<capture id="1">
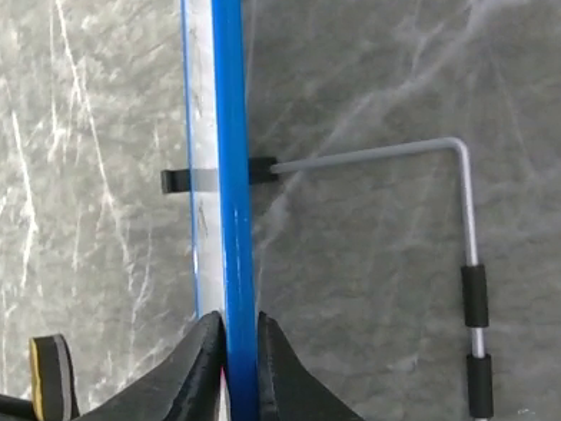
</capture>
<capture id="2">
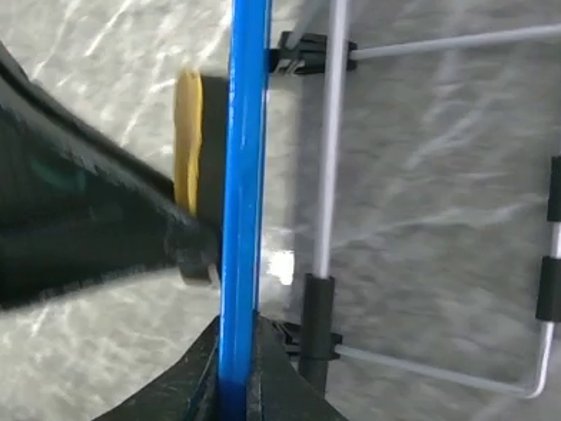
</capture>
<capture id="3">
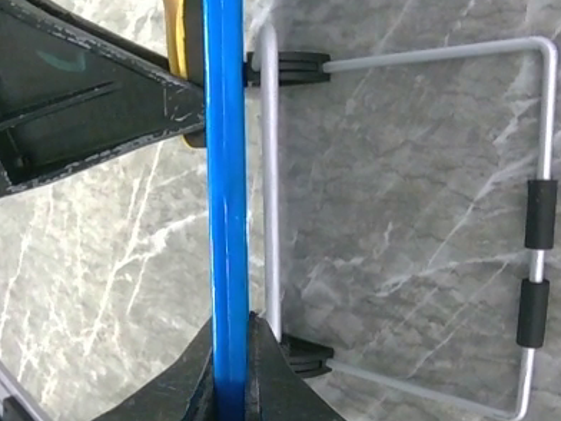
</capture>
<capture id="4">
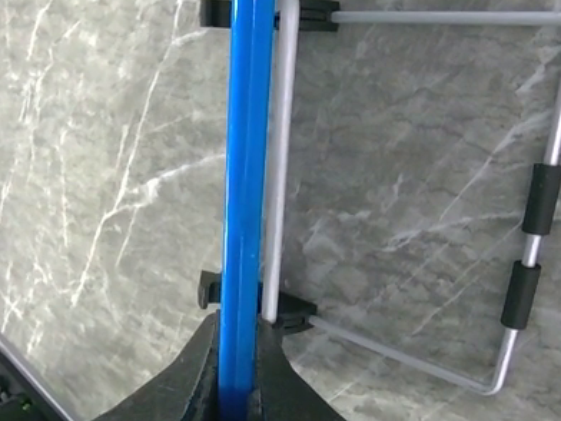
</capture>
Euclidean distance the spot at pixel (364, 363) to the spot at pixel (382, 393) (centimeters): 1.8
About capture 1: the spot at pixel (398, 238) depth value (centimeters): 26.5
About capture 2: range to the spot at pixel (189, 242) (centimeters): 18.4
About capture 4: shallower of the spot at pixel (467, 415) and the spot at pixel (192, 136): spot at pixel (467, 415)
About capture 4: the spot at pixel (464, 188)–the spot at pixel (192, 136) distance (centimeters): 16.8
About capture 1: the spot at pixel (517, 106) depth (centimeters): 23.0
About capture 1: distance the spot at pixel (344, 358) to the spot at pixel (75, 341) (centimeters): 25.7
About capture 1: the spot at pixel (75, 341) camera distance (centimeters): 44.6
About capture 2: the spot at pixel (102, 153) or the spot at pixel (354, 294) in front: spot at pixel (102, 153)
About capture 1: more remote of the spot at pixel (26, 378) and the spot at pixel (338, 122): spot at pixel (26, 378)
